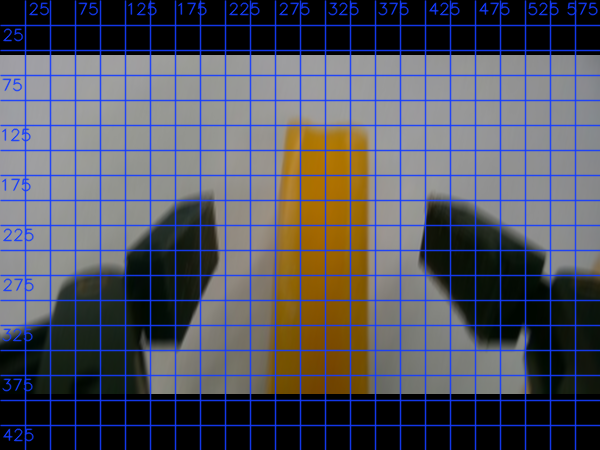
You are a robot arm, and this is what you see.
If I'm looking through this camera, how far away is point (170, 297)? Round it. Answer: 3 inches
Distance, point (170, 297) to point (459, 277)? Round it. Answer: 3 inches
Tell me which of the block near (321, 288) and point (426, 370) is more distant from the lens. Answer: point (426, 370)
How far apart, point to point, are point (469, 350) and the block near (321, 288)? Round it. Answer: 5 inches
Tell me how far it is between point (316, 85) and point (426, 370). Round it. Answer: 7 inches
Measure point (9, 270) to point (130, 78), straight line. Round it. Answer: 5 inches
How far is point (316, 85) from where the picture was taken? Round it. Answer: 7 inches
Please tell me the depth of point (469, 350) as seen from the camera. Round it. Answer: 6 inches
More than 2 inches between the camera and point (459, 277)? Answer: yes
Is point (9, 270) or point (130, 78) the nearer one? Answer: point (9, 270)
